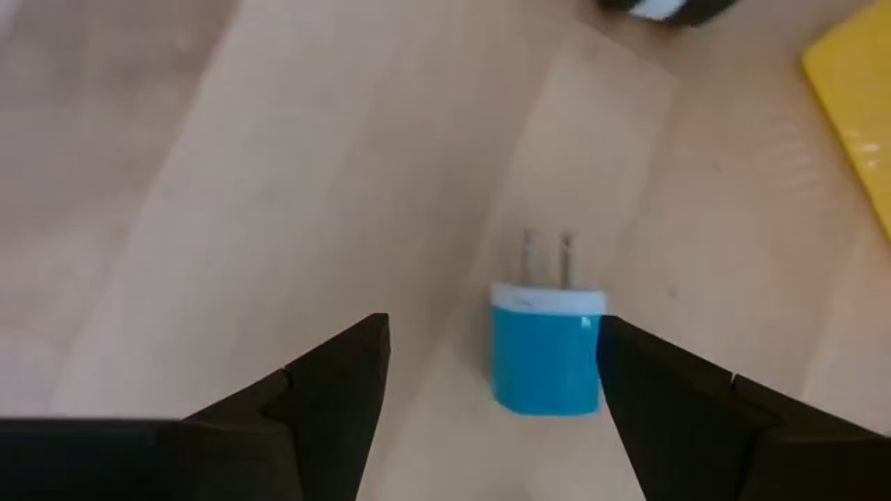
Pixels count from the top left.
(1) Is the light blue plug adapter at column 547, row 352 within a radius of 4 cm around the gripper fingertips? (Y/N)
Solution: Y
